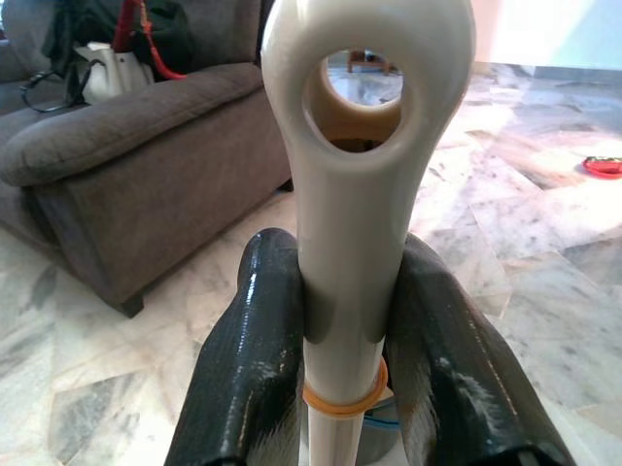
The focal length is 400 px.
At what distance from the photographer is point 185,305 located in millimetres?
1116

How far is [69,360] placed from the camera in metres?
0.998

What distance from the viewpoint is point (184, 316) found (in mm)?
1085

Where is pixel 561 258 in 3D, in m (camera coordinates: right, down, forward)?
(0.729, 0.082, 1.169)

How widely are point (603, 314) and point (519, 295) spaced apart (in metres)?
0.191

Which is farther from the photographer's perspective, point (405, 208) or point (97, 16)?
point (97, 16)

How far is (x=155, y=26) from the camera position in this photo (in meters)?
1.023

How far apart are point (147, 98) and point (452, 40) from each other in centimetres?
98.2

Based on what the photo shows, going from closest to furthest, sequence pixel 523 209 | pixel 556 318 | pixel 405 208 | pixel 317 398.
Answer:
pixel 405 208 < pixel 317 398 < pixel 556 318 < pixel 523 209

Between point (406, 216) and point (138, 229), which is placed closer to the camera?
point (406, 216)

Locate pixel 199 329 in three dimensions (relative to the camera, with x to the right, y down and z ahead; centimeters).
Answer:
(-29.7, 25.8, 104.4)

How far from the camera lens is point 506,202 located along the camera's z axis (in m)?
1.424

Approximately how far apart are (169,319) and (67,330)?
281 millimetres

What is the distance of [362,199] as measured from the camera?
2.49 inches

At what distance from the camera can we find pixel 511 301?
1049 mm

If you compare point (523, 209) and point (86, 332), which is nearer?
point (86, 332)

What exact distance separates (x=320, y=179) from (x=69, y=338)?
1224 mm

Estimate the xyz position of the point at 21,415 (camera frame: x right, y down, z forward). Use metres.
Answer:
(-0.648, 0.411, 0.891)

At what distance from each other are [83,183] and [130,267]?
0.239 metres

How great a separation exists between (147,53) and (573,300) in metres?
1.295

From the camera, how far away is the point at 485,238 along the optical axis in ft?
4.159

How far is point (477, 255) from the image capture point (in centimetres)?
120.5

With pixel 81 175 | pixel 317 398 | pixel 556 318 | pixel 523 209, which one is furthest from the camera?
pixel 523 209
